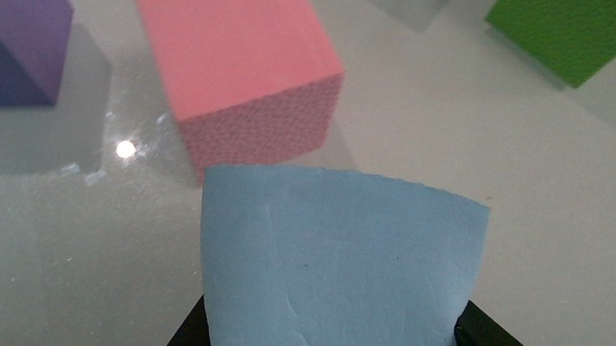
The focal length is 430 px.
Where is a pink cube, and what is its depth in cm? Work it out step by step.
Location: (250, 68)
Opposite edges: (164, 87), (326, 35)
Span in pixels = sqrt((326 - 164)**2 + (87 - 35)**2) = 170 px
Physical span ~ 5.8 cm
Distance = focal length * physical span / span in pixels = 430 * 5.8 / 170 = 14.7 cm
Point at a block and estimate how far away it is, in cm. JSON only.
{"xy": [555, 9], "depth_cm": 20.0}
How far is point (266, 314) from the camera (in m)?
0.072
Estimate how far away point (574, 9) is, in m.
0.194
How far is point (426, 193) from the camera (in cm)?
8.1
